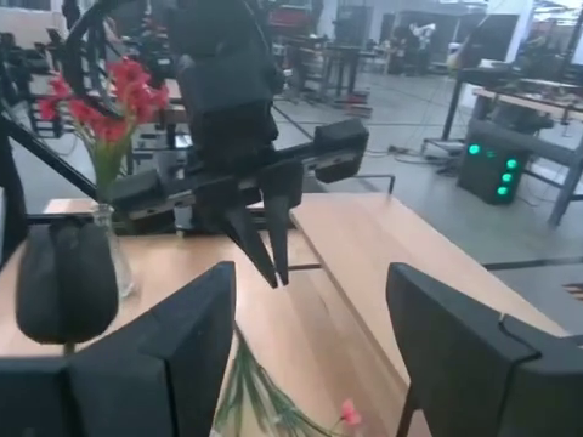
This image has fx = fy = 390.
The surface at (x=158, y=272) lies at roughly 26.8 inches from the camera.
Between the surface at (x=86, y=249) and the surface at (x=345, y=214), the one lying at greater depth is the surface at (x=345, y=214).
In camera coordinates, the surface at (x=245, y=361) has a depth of 20.6 inches.
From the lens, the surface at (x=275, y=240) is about 10.2 inches away.
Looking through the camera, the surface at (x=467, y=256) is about 20.9 inches away.
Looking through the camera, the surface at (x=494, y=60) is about 156.6 inches away.
